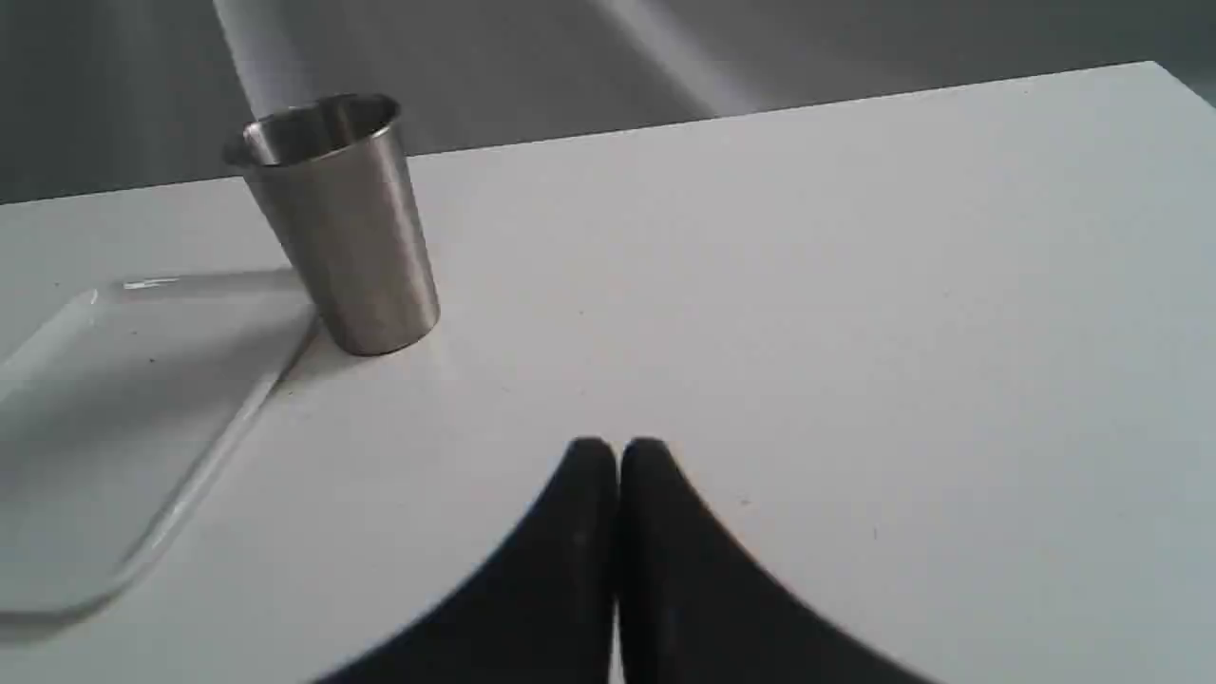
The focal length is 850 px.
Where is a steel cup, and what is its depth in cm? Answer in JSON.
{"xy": [337, 218], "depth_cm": 41.2}
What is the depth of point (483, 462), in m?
0.382
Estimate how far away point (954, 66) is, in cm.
116.2
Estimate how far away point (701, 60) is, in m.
1.172
